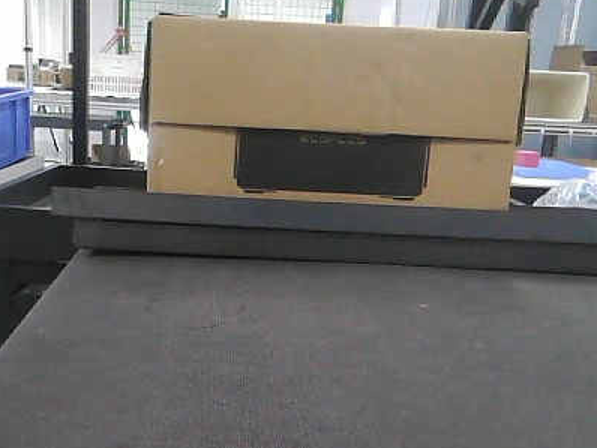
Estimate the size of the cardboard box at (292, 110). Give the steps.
True size ~ 45.7 cm
Opposite edges: (148, 104), (520, 121)
Size in the image = sqrt((520 - 148)**2 + (121 - 104)**2) = 372 px
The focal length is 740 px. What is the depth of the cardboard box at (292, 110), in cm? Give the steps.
Distance from the camera = focal length * true size / size in the image = 740 * 45.7 / 372 = 90.9 cm
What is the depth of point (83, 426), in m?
0.500
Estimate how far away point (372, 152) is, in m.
0.927
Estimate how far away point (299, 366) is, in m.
0.611
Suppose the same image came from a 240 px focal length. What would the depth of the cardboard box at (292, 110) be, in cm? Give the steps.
Distance from the camera = focal length * true size / size in the image = 240 * 45.7 / 372 = 29.5 cm
